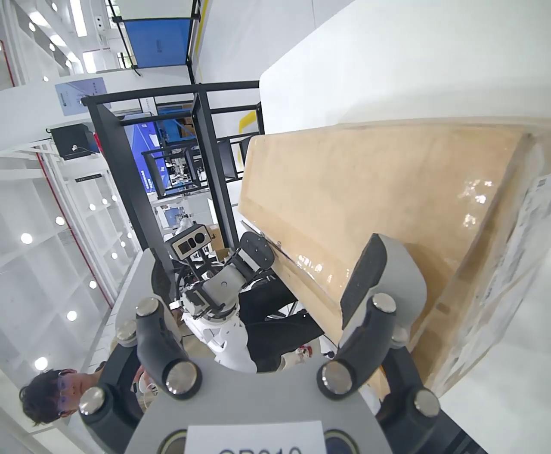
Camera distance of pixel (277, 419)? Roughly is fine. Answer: The distance from the camera to pixel (277, 419) is 0.05 m.
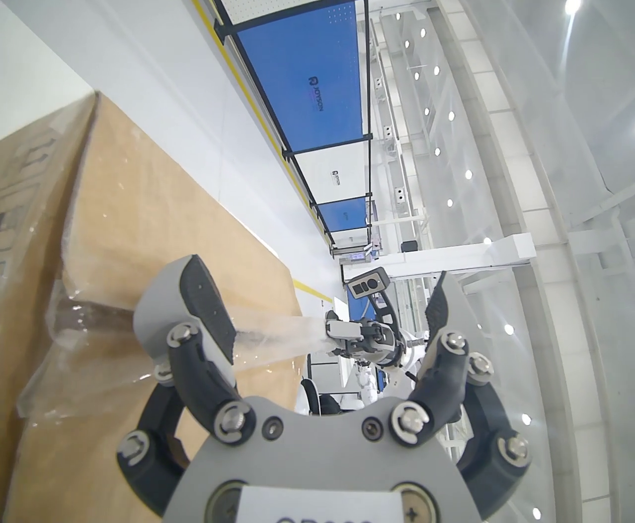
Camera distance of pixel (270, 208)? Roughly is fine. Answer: The distance from the camera to pixel (270, 208) is 2.50 m.
